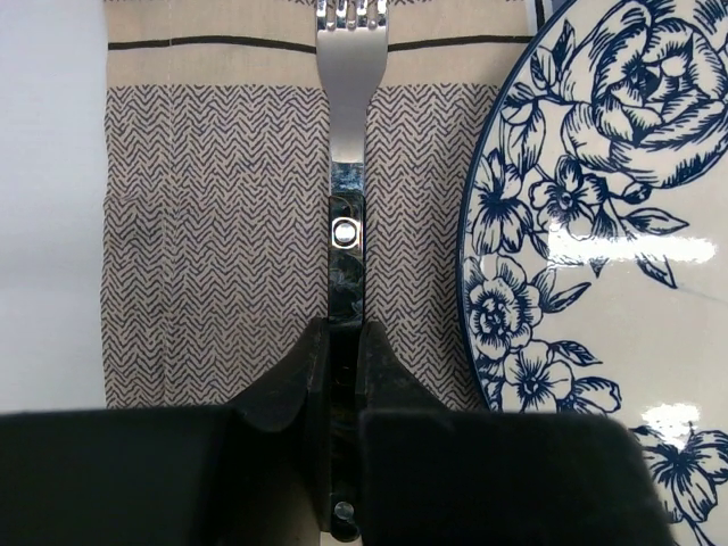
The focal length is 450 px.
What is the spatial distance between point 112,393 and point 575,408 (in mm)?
158

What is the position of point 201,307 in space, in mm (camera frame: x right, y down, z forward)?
(-57, 10, 152)

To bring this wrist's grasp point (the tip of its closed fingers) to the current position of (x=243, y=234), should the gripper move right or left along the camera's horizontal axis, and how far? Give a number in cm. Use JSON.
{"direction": "left", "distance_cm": 3.6}

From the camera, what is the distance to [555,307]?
5.70 inches

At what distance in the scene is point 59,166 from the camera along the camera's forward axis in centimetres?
15.5

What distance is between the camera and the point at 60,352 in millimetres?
157

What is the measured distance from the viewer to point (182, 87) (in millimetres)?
150

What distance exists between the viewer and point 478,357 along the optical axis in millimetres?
132

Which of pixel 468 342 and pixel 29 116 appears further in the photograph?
pixel 29 116

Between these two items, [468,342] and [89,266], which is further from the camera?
[89,266]

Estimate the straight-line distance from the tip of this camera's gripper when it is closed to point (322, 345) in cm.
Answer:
3.3

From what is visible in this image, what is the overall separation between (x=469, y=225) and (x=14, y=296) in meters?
0.160

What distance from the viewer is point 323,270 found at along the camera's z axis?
0.492 feet

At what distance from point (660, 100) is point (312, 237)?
4.76 inches

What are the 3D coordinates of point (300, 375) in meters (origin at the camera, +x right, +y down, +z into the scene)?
(-0.014, 0.021, 0.095)

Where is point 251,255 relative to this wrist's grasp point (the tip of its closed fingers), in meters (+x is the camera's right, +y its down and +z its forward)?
(-0.033, -0.024, 0.001)

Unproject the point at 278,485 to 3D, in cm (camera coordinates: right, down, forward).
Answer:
(-1.1, 2.5, 5.5)

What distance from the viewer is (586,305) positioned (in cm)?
14.5

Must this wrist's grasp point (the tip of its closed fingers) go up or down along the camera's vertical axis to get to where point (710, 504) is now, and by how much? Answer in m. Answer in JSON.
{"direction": "down", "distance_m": 0.057}

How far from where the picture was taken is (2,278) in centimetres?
15.8

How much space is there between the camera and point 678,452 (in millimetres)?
145

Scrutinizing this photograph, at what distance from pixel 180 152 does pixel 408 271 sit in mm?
87

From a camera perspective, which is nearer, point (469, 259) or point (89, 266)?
point (469, 259)

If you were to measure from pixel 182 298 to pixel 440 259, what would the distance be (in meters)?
0.089

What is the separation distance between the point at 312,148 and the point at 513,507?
136 millimetres
